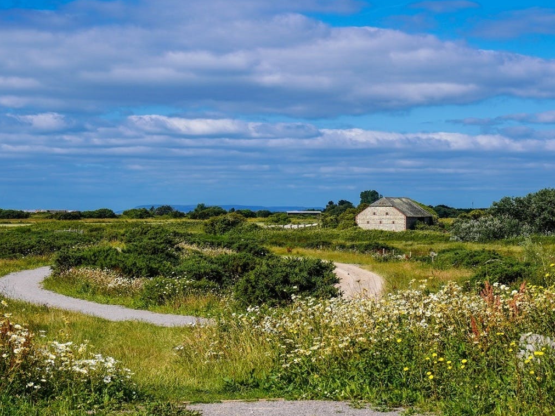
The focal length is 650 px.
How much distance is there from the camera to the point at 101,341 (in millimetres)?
12280

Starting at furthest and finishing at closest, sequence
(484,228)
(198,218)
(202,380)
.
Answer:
(198,218) > (484,228) > (202,380)

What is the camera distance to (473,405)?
639 centimetres

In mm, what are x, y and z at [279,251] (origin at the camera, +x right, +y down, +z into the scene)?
(115, 2650, 39066)

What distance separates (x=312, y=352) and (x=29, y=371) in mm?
3510

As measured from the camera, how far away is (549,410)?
19.5 ft

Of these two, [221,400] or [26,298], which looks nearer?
[221,400]

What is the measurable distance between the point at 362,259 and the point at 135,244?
496 inches

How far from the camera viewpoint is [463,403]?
6.47m

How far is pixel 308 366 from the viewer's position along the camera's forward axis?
819 cm

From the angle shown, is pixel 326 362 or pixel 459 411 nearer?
pixel 459 411

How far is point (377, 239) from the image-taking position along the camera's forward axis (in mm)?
51104

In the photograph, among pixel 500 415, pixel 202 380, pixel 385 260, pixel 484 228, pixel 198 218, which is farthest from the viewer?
pixel 198 218

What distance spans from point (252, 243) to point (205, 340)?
20957 mm

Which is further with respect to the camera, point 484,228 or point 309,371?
point 484,228

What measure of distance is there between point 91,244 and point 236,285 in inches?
755

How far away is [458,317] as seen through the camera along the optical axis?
8.31 m

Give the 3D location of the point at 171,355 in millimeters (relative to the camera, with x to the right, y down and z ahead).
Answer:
(-1708, 2396, 10463)

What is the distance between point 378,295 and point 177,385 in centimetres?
864

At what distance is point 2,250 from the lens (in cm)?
3068

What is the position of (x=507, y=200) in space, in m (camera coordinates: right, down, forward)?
(19.36, -0.60, 54.60)

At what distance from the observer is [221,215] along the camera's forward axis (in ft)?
236

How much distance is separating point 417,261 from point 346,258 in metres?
4.40
